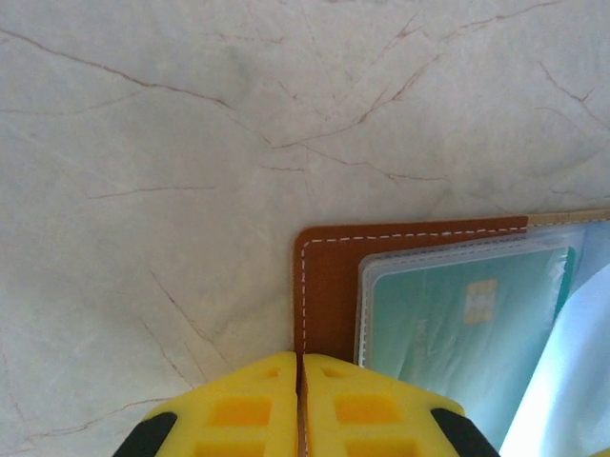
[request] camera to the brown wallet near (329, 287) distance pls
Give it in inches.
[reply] 3.2 inches.
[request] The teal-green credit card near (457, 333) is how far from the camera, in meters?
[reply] 0.091 meters.
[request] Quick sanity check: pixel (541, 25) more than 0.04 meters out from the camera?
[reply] Yes.
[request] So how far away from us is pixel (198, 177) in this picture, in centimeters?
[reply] 7.0 centimeters.
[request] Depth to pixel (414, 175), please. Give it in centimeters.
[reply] 7.9 centimeters.
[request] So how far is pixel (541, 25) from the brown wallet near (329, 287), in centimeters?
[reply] 6.9 centimeters.
